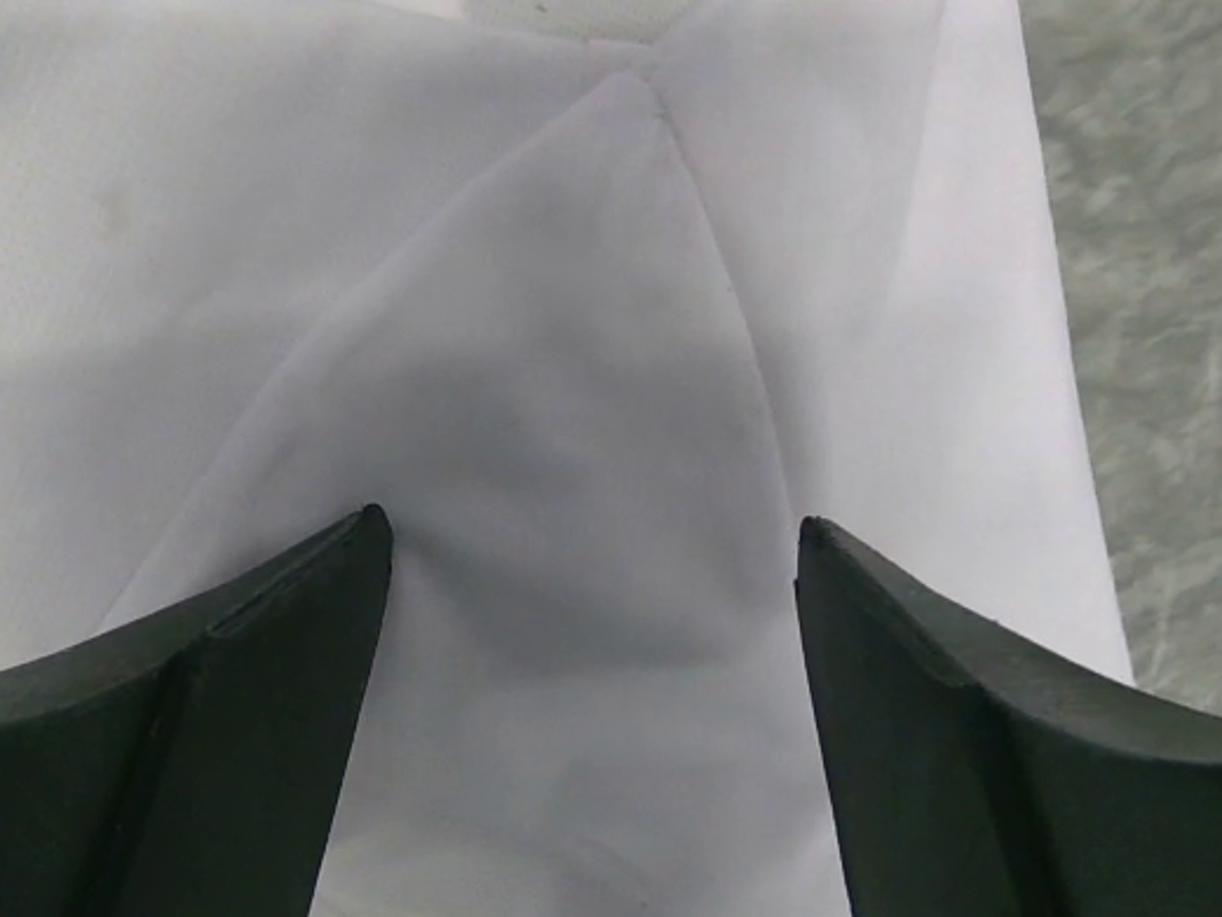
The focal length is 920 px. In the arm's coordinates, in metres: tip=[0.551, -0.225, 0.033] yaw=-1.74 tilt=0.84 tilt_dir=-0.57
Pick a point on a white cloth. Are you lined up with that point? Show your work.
White cloth: pixel (254, 256)
Where the gripper would land if it went straight down: (576, 528)
Offset right in the picture ~ -0.049 m
Offset up in the picture ~ 0.043 m
Picture right, in the arm's axes = (cos(yaw), sin(yaw)) = (cos(-1.74), sin(-1.74)) = (-0.168, -0.986)
Picture up, in the arm's axes = (-sin(yaw), cos(yaw)) = (0.986, -0.168)
Move = offset right * picture right + offset up * picture up = -0.049 * (-0.168, -0.986) + 0.043 * (0.986, -0.168) = (0.051, 0.041) m
New position = tip + move = (0.551, -0.225) + (0.051, 0.041) = (0.602, -0.184) m
Distance to move = sqrt(0.051**2 + 0.041**2) = 0.065 m
Lined up (within 0.02 m)? 0.065 >= 0.02, so no
